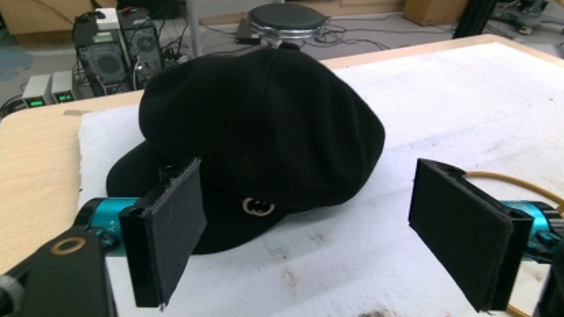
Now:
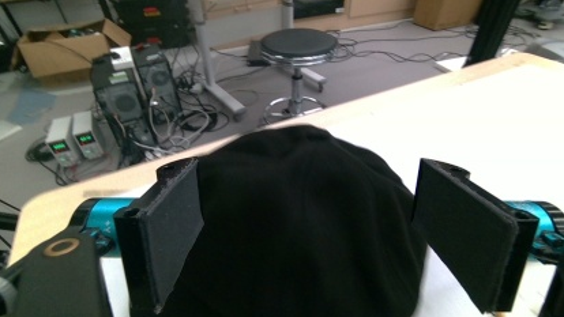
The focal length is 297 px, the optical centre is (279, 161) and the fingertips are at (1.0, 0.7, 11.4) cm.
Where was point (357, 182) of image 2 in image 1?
[316, 78]
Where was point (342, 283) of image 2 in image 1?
[295, 151]
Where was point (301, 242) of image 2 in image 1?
[262, 113]
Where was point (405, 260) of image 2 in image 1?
[354, 146]
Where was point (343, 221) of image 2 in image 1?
[301, 105]
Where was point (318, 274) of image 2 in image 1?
[274, 138]
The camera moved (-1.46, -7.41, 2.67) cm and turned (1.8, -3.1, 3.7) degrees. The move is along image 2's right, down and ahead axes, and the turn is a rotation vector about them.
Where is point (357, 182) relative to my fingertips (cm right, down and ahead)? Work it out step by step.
Same point in image 1: (316, 78)
Lens distortion: small
Corrected for the turn = (316, 78) rotated by (-1.8, 3.1, -3.7) degrees = (327, 85)
Parallax in y = 85 - 182 = -97 px
Pixels from centre = 85 - 161 = -76 px
Depth = (focal length × move down - pixels from centre × move ahead) / parallax = (297 × (-7.41) - (-76) × 2.67) / (-97) = (-2200.77 - (-202.92)) / (-97) = -1997.85 / (-97) = 20.6 cm
Right of the camera = (x - centre x) × depth / focal length = (357 - 279) × 20.6 / 297 = 5.4 cm
Down from the camera = (y - centre y) × depth / focal length = (182 - 161) × 20.6 / 297 = 1.5 cm
From the fingertips = (right, down, depth) - fingertips = (5.4, 1.5, 20.6) - (1.0, 0.7, 11.4) = (4.4, 0.8, 9.2) cm
Between the fingers? no
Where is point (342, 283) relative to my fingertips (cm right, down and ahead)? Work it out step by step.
Same point in image 1: (295, 151)
Lens distortion: small
Corrected for the turn = (295, 151) rotated by (-1.8, 3.1, -3.7) degrees = (311, 159)
Parallax in y = 159 - 283 = -124 px
Pixels from centre = 159 - 161 = -2 px
Depth = (focal length × move down - pixels from centre × move ahead) / parallax = (297 × (-7.41) - (-2) × 2.67) / (-124) = (-2200.77 - (-5.34)) / (-124) = -2195.43 / (-124) = 17.7 cm
Right of the camera = (x - centre x) × depth / focal length = (342 - 279) × 17.7 / 297 = 3.8 cm
Down from the camera = (y - centre y) × depth / focal length = (283 - 161) × 17.7 / 297 = 7.3 cm
From the fingertips = (right, down, depth) - fingertips = (3.8, 7.3, 17.7) - (1.0, 0.7, 11.4) = (2.8, 6.6, 6.3) cm
Between the fingers? no
